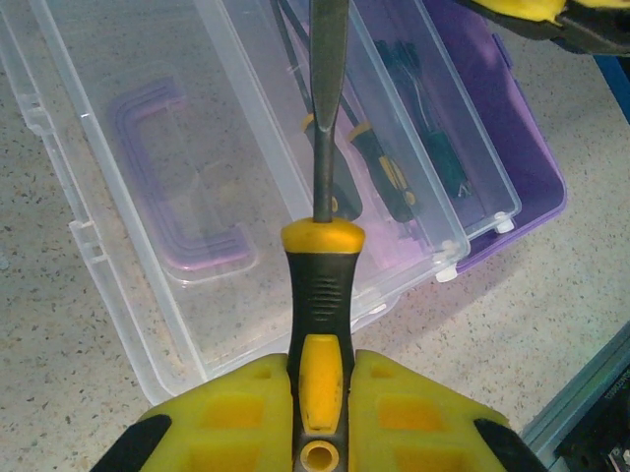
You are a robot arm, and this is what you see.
**What's the range from the camera to the file located at 319,286? No need to be exact. Answer in a sentence.**
The file located at 319,286 lies at roughly 8 centimeters from the camera.

**How far does the file located at 319,286 sit from the surface at 196,251? No need to be exact. Answer in a sentence.**
distance from the surface at 196,251 to the file located at 319,286 is roughly 19 centimeters

**Work out how far the surface at 111,78 is from the camera's viewpoint. No need to be exact. Answer in a sentence.**
Relative to the camera, the surface at 111,78 sits at a depth of 25 centimeters.

**Tell me the distance between the camera and the surface at 320,347. No need to be exact. Answer in a sentence.**
The surface at 320,347 is at a depth of 8 centimeters.

**I want to know how far the surface at 196,251 is from the camera. No need to be exact. Answer in a sentence.**
Looking through the camera, the surface at 196,251 is about 25 centimeters away.

**i need the depth for the surface at 191,170
No need to be exact. Answer in a sentence.**
In camera coordinates, the surface at 191,170 has a depth of 26 centimeters.

